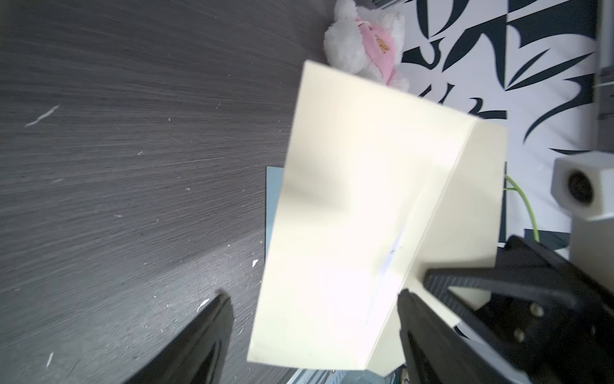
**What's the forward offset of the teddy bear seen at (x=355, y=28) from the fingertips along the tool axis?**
Roughly 342 mm ahead of the tips.

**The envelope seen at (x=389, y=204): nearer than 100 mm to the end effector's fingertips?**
Yep

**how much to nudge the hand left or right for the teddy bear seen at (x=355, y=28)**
67 mm right.

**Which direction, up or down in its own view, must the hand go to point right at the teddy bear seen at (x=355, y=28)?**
Nudge it up.

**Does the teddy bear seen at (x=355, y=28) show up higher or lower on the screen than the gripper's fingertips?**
In the image, the teddy bear seen at (x=355, y=28) appears higher than the gripper's fingertips.

